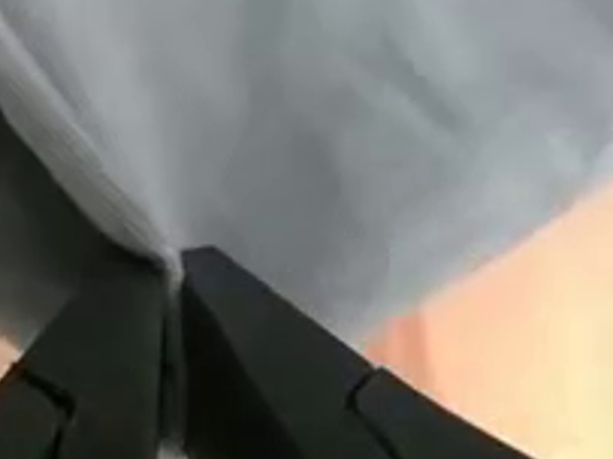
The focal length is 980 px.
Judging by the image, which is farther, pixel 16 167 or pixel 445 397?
pixel 445 397

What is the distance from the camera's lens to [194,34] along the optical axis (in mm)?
147

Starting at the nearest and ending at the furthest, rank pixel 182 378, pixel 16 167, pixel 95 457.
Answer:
pixel 95 457
pixel 182 378
pixel 16 167

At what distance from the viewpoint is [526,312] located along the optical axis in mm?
215

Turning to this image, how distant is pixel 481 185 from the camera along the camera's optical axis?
0.162 metres

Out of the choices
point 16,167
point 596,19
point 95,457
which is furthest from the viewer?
point 596,19

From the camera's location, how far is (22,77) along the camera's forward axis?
4.79 inches

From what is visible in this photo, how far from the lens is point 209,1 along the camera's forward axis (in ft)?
0.491

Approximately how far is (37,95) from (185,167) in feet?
0.083

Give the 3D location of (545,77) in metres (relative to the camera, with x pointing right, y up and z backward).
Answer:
(0.039, 0.026, -0.174)

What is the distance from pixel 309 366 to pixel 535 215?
0.096 meters

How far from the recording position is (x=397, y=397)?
0.076 meters

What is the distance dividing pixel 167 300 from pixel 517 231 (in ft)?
0.280

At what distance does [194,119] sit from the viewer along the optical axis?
0.467ft

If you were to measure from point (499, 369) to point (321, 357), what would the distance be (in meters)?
0.139

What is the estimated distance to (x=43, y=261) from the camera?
0.419 ft

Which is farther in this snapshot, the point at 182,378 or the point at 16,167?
the point at 16,167

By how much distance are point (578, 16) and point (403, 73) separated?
0.039 metres

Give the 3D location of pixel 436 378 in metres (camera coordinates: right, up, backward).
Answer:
(0.024, -0.029, -0.207)

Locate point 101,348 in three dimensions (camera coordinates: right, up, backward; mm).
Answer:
(-16, -10, -78)

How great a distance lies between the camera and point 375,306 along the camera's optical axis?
148 mm

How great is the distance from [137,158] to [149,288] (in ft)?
0.141
